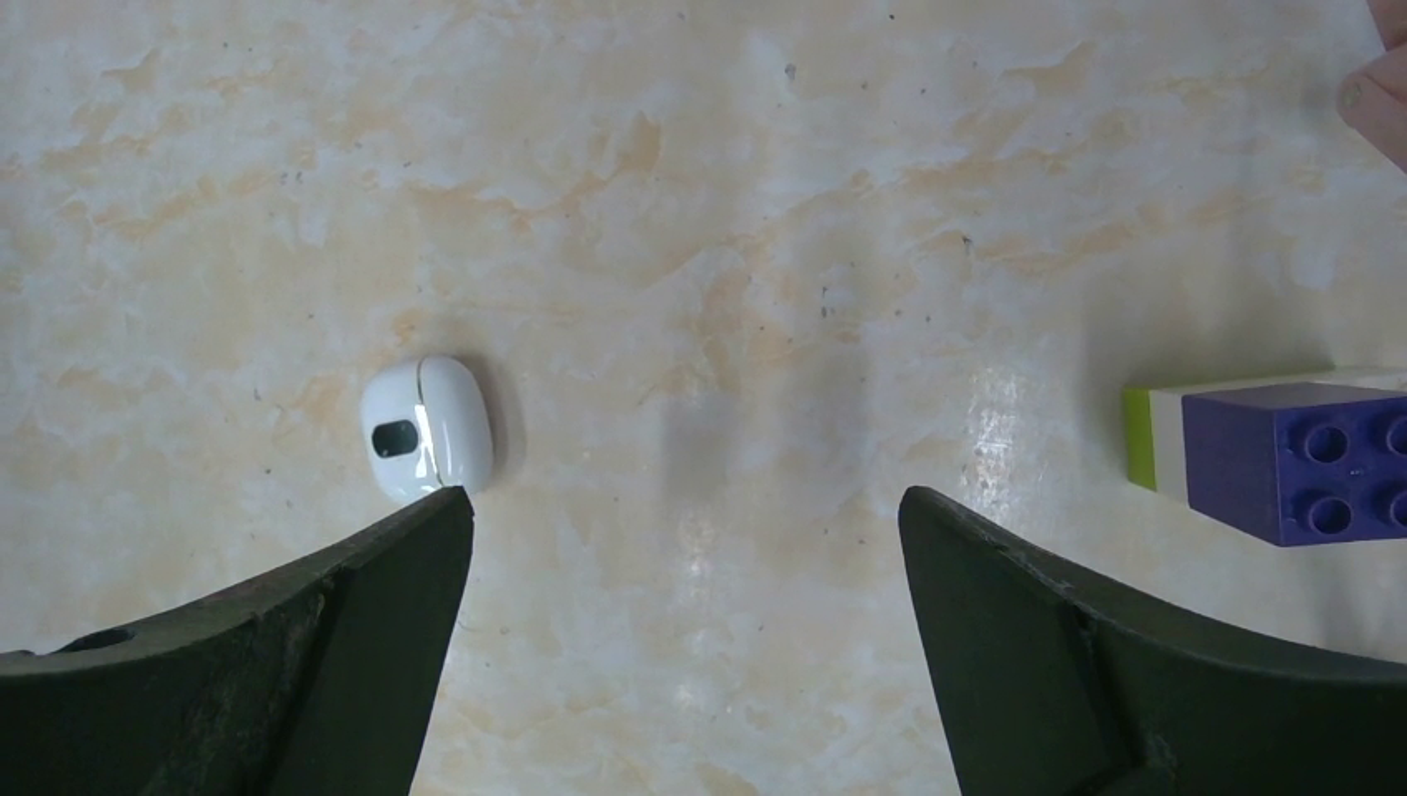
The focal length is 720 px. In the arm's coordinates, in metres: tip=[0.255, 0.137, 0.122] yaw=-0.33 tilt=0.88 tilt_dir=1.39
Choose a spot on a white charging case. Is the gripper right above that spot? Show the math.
White charging case: at (428, 430)
Going straight down, the gripper lands at: (745, 459)
Offset right in the image ≈ -0.108 m
Offset up in the image ≈ 0.010 m
Image right, in the arm's axes = (cos(yaw), sin(yaw)) = (cos(-0.33), sin(-0.33)) = (0.946, -0.324)
Image up, in the arm's axes = (-sin(yaw), cos(yaw)) = (0.324, 0.946)
Move = offset right × image right + offset up × image up = -0.108 × (0.946, -0.324) + 0.010 × (0.324, 0.946) = (-0.099, 0.044) m
Target = tip + move = (0.255, 0.137) + (-0.099, 0.044) = (0.156, 0.181) m
Length of the move = √((-0.099)² + 0.044²) = 0.108 m
Lined up (within 0.02 m)? 0.108 ≥ 0.02, so no
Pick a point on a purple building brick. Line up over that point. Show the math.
Purple building brick: at (1295, 440)
Going straight down, the gripper lands at: (745, 459)
Offset right in the image ≈ 0.131 m
Offset up in the image ≈ 0.013 m
Image right, in the arm's axes = (cos(yaw), sin(yaw)) = (cos(-0.33), sin(-0.33)) = (0.946, -0.324)
Image up, in the arm's axes = (-sin(yaw), cos(yaw)) = (0.324, 0.946)
Move = offset right × image right + offset up × image up = 0.131 × (0.946, -0.324) + 0.013 × (0.324, 0.946) = (0.128, -0.030) m
Target = tip + move = (0.255, 0.137) + (0.128, -0.030) = (0.383, 0.107) m
Length of the move = √(0.128² + (-0.030)²) = 0.131 m
Lined up before the move (within 0.02 m)? 0.131 ≥ 0.02, so no
